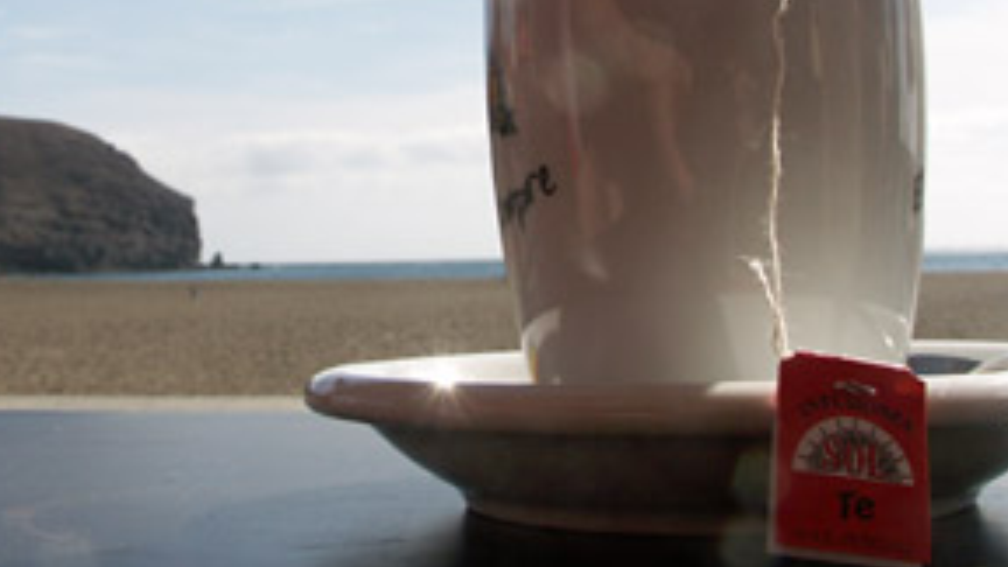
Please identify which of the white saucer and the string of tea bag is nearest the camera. The white saucer is nearer.
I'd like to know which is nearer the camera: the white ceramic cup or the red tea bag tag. The red tea bag tag is closer to the camera.
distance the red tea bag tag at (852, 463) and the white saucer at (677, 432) About 2.9 cm, straight-line.
